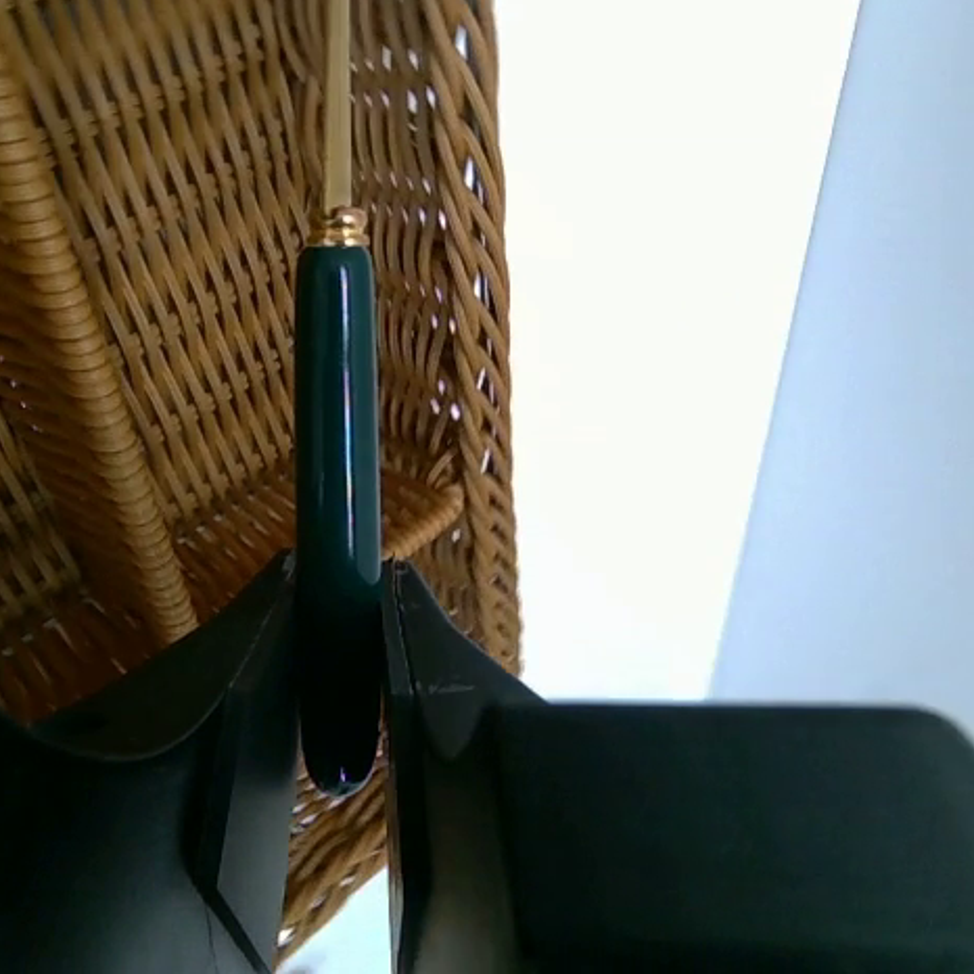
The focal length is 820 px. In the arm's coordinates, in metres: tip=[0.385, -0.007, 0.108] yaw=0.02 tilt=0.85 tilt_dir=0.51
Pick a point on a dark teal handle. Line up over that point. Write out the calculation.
Dark teal handle: pixel (337, 450)
Where the gripper would land: (102, 423)
Gap right in the image ≈ -0.010 m (measured parallel to the ground, though from here the point appears right of the landing spot)
Gap up in the image ≈ 0.033 m (measured parallel to the ground, though from here the point appears below the landing spot)
Image right, in the arm's axes = (cos(yaw), sin(yaw)) = (cos(0.02), sin(0.02)) = (1.000, 0.020)
Image up, in the arm's axes = (-sin(yaw), cos(yaw)) = (-0.020, 1.000)
Move = gap right · image right + gap up · image up = -0.010 · (1.000, 0.020) + 0.033 · (-0.020, 1.000) = (-0.011, 0.033) m
Goal = tip + move = (0.385, -0.007) + (-0.011, 0.033) = (0.374, 0.026) m
Distance to move = √((-0.011)² + 0.033²) = 0.035 m
Lined up before the move (within 0.02 m)? 0.035 ≥ 0.02, so no
